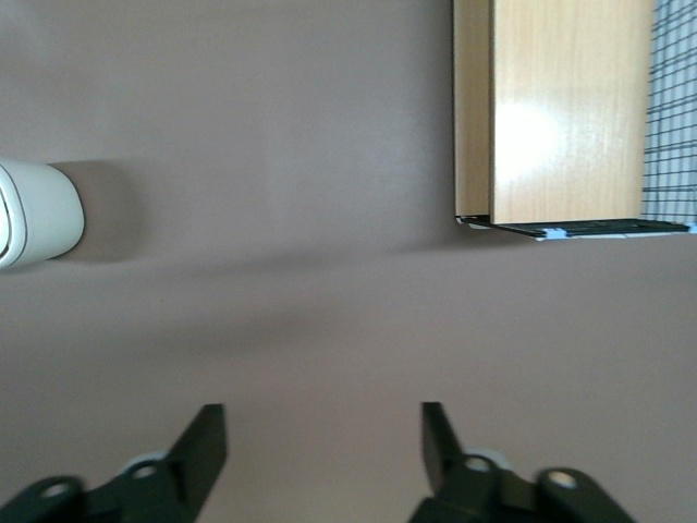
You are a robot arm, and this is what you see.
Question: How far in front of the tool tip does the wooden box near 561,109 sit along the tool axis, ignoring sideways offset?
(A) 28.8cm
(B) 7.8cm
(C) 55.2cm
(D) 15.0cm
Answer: A

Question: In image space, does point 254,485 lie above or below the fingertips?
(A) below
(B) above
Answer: A

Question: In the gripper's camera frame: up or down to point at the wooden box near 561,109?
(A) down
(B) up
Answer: B

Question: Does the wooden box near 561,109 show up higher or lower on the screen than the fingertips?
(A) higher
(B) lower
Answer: A

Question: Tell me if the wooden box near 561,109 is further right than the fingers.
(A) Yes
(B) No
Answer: A

